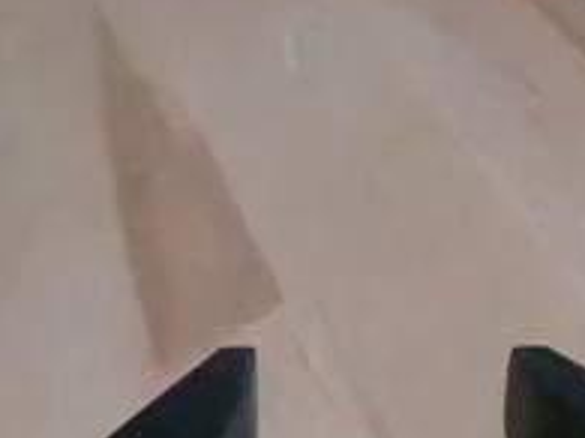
How far back from the lens is the surface at 226,34? No need to be exact. Say it as you would aloud. Answer: twenty-five centimetres
What's the distance to the surface at 253,325 from the camera position? No need to be exact. Say it as you would aloud. Answer: twenty centimetres
Distance from the surface at 43,361 to the surface at 313,148? No need to be exact. Say it as you would aloud. Answer: eight centimetres
